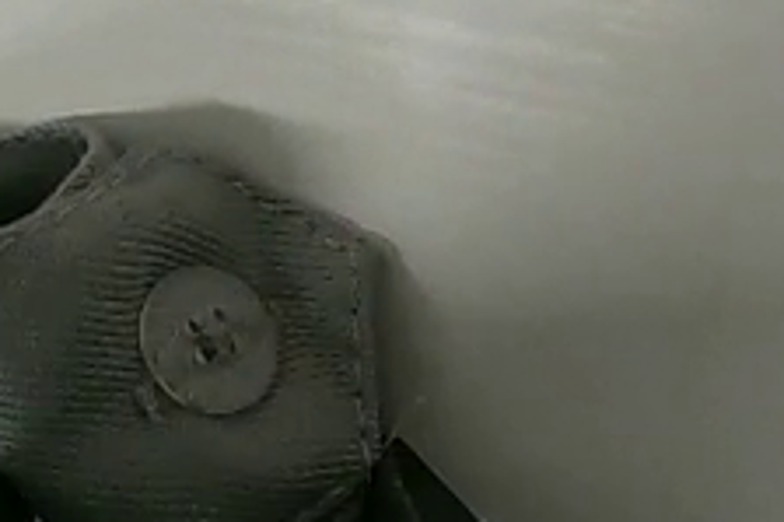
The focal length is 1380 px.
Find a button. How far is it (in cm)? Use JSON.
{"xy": [211, 338], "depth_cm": 13.6}
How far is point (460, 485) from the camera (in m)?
0.143
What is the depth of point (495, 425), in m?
0.136
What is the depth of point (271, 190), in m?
0.140
